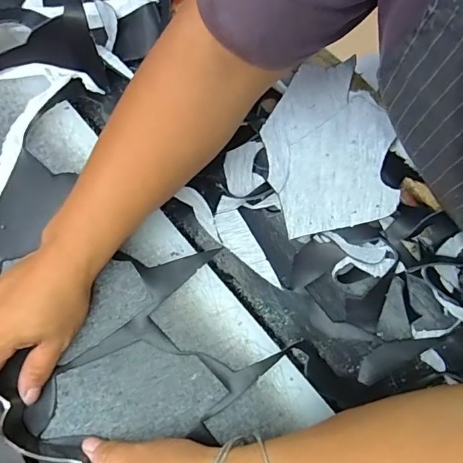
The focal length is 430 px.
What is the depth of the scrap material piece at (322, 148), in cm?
39.7
